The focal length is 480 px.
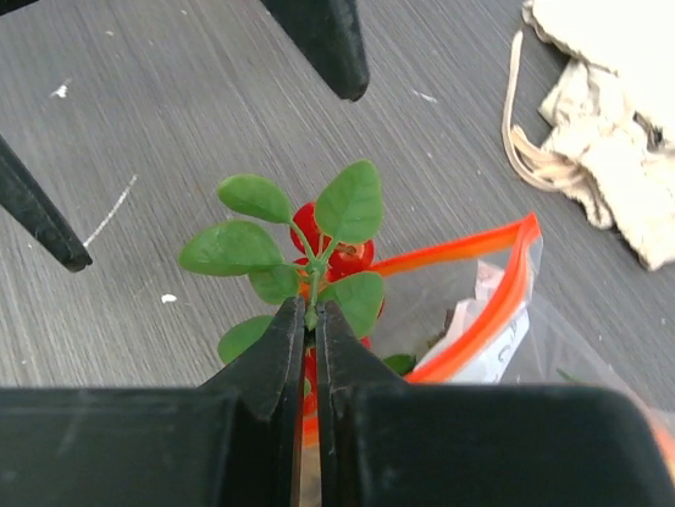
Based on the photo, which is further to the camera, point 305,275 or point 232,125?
point 232,125

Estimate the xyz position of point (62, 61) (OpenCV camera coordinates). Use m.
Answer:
(-0.217, -0.151, 0.365)

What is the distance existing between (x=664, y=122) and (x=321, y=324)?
1.229 feet

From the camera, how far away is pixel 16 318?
284 mm

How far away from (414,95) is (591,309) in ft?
0.725

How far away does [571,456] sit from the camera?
32mm

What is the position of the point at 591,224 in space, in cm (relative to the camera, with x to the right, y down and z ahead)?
(20.2, -2.3, 38.9)

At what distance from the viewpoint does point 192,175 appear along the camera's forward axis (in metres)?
0.345

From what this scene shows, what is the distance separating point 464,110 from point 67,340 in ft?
1.154

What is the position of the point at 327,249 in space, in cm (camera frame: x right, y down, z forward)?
(-0.3, -0.1, 16.0)

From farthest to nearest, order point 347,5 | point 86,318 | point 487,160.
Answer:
point 487,160
point 86,318
point 347,5

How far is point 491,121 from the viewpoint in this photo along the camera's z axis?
417 millimetres

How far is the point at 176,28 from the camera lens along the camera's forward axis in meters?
0.398

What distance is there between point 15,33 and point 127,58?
3.56 inches

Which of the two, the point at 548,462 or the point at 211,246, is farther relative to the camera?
the point at 211,246

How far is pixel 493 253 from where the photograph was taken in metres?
0.234

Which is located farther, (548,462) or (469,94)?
(469,94)

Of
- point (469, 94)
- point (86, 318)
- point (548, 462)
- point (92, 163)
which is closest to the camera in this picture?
point (548, 462)

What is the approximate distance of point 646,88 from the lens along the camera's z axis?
386mm

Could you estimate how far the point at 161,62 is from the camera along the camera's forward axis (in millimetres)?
381

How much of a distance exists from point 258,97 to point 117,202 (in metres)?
0.139

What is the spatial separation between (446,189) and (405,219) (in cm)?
4.5

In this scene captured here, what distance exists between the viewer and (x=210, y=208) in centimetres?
33.7
